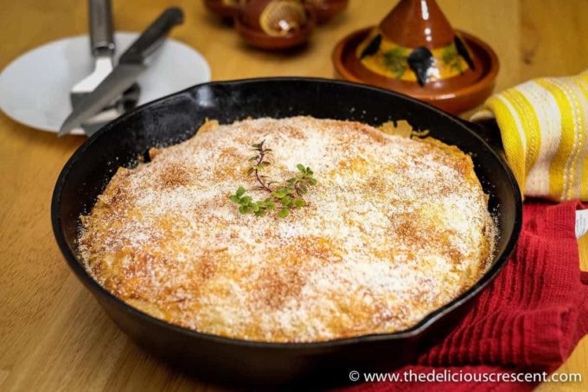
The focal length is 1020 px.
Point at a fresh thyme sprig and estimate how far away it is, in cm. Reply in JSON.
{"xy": [277, 194], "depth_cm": 66.1}
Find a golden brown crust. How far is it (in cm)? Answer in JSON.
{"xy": [307, 255], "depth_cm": 62.7}
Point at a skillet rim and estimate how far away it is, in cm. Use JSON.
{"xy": [283, 346], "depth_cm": 54.7}
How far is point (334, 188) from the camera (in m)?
0.693
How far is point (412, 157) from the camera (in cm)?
73.4
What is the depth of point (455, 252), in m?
0.649
